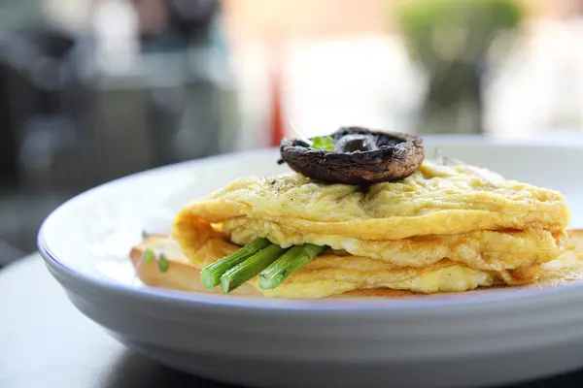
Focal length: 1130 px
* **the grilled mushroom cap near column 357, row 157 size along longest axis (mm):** 59
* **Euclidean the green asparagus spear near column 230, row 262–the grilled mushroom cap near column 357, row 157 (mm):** 67
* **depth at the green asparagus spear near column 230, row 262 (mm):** 454
